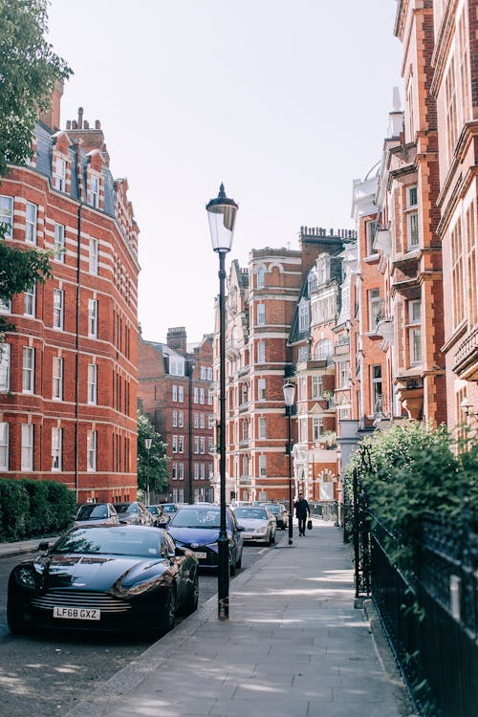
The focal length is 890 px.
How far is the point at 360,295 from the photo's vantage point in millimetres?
41594

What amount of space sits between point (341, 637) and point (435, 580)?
5.66 metres

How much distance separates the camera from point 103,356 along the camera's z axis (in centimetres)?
4747

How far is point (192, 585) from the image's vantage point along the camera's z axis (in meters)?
12.7

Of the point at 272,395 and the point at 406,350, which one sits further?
the point at 272,395

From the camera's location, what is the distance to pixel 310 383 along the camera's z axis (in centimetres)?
6950

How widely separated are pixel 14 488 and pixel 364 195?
830 inches

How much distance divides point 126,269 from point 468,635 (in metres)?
53.2

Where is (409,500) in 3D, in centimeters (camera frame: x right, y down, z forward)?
(105, 87, 548)

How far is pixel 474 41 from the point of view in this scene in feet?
48.5

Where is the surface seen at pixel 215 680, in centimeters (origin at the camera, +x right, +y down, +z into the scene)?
(-21, 285, 791)

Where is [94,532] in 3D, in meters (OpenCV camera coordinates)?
(-1.95, 2.34, 12.02)

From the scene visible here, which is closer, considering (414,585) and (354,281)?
(414,585)

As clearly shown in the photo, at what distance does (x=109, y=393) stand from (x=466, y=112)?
114 feet

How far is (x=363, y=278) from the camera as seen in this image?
40.9 meters

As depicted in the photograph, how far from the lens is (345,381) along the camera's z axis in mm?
62344

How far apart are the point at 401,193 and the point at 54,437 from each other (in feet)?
78.0

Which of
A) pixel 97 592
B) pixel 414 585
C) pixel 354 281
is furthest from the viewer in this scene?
pixel 354 281

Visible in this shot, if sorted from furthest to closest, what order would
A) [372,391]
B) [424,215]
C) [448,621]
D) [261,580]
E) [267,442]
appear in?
[267,442]
[372,391]
[424,215]
[261,580]
[448,621]

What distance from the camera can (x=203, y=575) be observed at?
19516mm

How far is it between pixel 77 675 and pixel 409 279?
60.1ft

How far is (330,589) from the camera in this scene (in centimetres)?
1603

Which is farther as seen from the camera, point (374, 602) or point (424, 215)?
point (424, 215)
